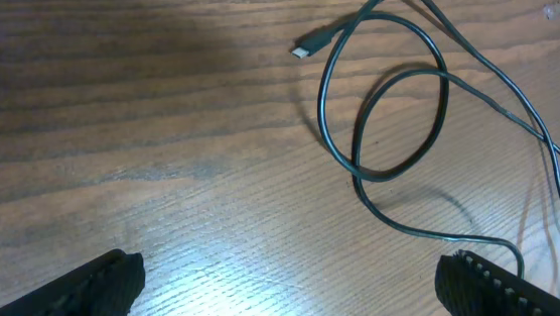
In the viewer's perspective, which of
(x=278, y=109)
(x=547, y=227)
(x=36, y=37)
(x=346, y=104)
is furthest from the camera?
(x=547, y=227)

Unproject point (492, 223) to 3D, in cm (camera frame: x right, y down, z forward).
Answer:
(19.0, 5.9, 28.5)

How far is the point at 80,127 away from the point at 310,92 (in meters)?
0.13

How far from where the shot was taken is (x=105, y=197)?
0.16 m

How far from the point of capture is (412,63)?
0.25m

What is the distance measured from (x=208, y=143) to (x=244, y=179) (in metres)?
0.03

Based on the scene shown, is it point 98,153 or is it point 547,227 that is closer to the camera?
point 98,153

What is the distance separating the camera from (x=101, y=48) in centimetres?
16.2

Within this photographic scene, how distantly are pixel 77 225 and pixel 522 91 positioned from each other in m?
0.37

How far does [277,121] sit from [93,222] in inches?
4.36

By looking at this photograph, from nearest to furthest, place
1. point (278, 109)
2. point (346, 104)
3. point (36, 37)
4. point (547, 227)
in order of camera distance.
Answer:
point (36, 37)
point (278, 109)
point (346, 104)
point (547, 227)

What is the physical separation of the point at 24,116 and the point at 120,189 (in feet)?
0.17

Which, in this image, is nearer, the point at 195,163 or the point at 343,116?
the point at 195,163

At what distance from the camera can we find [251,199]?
19.3cm

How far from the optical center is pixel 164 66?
174 mm

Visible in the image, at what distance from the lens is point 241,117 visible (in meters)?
0.19

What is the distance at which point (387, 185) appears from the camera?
236 mm

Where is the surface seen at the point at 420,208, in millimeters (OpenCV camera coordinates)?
(109, 39, 249)

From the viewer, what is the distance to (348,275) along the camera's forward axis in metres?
0.22

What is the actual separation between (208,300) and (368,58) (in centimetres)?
18.7

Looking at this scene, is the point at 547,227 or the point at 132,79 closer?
the point at 132,79

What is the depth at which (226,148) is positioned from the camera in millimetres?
187

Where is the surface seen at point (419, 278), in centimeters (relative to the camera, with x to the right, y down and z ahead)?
(10.7, 9.2, 24.8)
